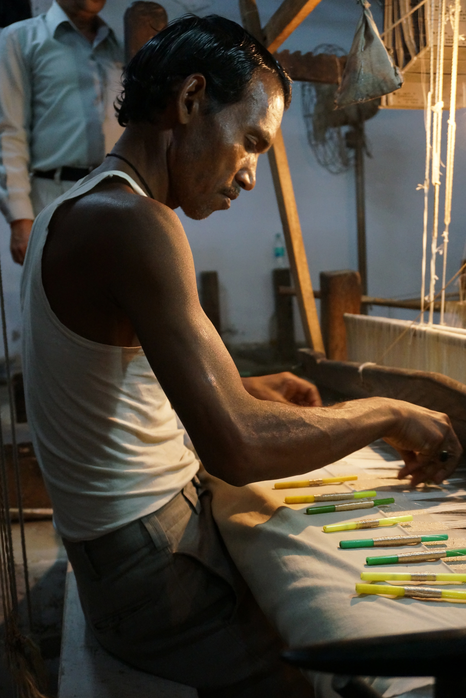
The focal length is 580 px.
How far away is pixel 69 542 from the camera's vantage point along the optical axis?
3.57 ft

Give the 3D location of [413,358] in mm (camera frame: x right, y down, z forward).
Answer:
(554, 30, 1797)

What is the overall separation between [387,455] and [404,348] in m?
0.47

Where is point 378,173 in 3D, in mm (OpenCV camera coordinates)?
(1182, -1428, 4762)

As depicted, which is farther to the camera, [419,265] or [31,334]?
[419,265]

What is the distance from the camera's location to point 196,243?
14.7 ft

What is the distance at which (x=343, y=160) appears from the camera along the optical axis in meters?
4.75

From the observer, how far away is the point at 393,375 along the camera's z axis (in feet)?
5.20

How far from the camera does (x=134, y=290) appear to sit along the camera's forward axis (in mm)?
867

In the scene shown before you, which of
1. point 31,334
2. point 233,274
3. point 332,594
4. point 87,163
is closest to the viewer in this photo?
point 332,594

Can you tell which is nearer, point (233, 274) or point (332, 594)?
point (332, 594)

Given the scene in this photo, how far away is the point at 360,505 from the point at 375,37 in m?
1.16

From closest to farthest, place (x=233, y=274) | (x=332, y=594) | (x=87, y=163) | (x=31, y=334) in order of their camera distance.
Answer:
1. (x=332, y=594)
2. (x=31, y=334)
3. (x=87, y=163)
4. (x=233, y=274)

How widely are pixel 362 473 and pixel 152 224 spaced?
0.76 m

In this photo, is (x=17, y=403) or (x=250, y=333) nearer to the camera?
(x=17, y=403)

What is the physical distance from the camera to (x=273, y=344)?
15.5 ft

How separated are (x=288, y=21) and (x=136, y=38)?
2.39 ft

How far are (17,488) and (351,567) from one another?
3.32 feet

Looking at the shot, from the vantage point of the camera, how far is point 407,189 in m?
4.75

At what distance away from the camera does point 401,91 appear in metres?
2.20

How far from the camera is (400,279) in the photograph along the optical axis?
15.9 ft

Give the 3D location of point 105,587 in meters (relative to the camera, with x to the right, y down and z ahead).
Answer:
(-0.22, 0.42, 1.03)

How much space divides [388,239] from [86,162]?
2.97 meters
